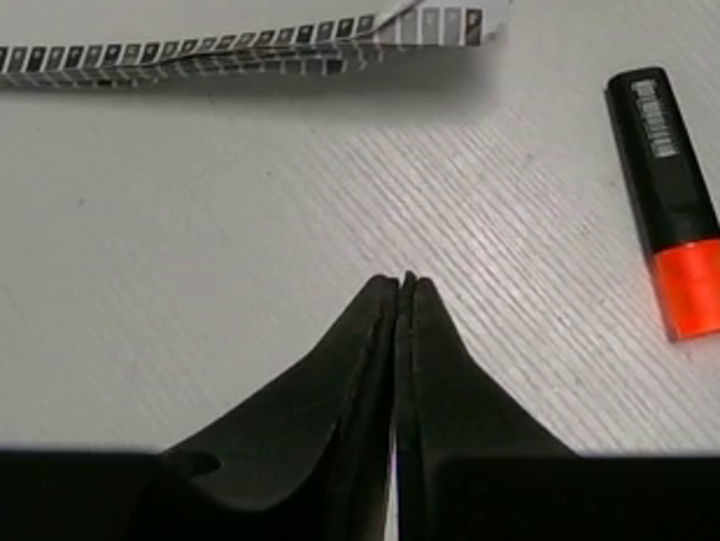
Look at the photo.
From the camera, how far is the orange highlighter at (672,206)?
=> about 32.8 centimeters
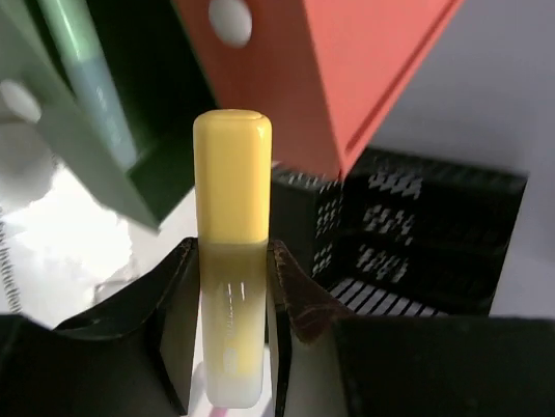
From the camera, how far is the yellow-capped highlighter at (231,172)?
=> about 12.1 centimeters
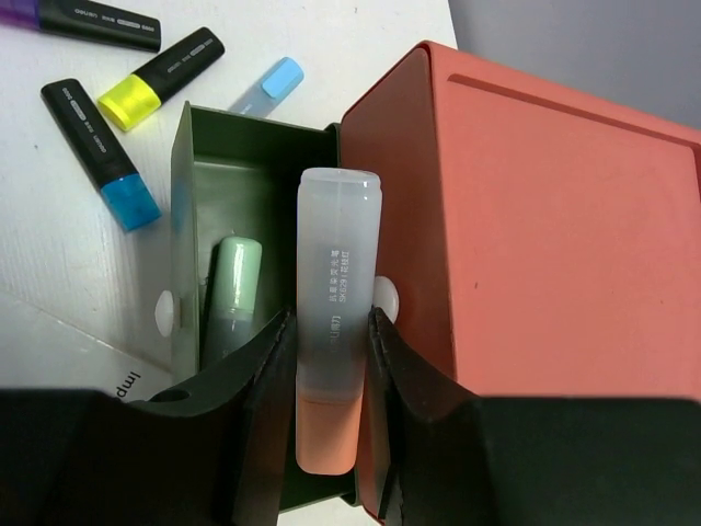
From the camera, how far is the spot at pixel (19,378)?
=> about 25.4 centimeters
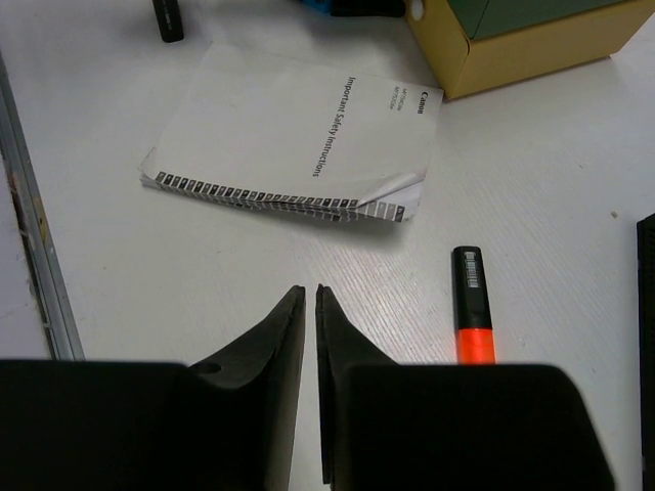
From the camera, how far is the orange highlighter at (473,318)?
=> about 32.4 centimeters
